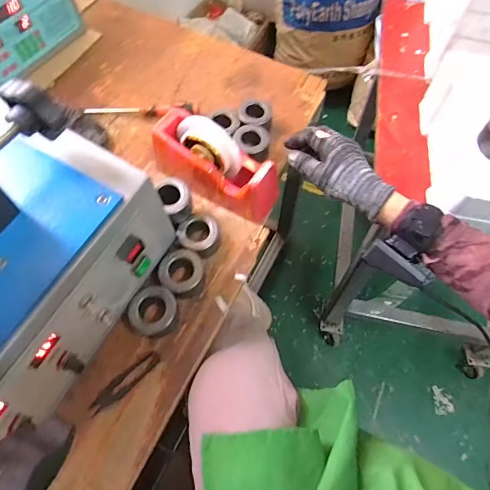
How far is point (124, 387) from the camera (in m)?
0.484
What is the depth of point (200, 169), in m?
0.552
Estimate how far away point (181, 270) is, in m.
0.518
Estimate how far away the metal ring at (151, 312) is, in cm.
50.7
